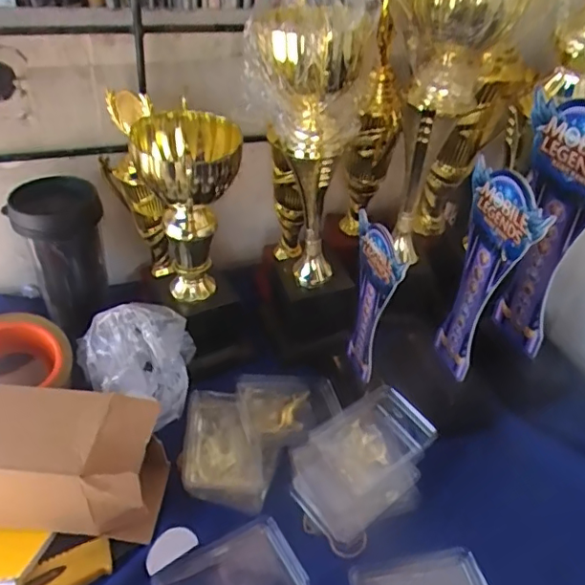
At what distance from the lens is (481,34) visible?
45.4 centimetres

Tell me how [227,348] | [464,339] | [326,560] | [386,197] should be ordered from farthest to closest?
[386,197]
[227,348]
[464,339]
[326,560]

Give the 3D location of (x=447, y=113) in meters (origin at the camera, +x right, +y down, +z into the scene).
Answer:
(0.144, -0.166, 0.512)

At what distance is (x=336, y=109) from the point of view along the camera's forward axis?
46.8cm

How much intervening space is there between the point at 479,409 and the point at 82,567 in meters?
0.39

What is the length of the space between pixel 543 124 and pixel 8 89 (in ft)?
1.66

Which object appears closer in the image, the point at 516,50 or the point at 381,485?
the point at 381,485

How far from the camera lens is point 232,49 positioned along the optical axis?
0.59 metres

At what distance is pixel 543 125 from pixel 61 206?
45.5 centimetres

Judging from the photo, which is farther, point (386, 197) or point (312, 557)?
point (386, 197)

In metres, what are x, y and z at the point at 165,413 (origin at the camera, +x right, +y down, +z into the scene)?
(-0.115, 0.110, 0.501)

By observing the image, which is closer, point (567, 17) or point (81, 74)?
point (567, 17)

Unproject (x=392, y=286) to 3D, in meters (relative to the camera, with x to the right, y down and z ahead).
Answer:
(0.084, -0.005, 0.466)

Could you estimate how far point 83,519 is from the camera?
431 mm

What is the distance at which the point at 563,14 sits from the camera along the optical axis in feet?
1.48

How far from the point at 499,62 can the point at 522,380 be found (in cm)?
33.2

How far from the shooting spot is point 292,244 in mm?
675

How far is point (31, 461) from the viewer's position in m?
0.40

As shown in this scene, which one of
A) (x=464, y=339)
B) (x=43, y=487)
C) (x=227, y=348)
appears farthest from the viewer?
(x=227, y=348)

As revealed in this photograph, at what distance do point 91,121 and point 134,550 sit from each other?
0.46 metres

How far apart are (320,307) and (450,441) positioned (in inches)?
7.53

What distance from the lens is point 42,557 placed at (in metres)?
0.42

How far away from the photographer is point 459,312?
53.5cm
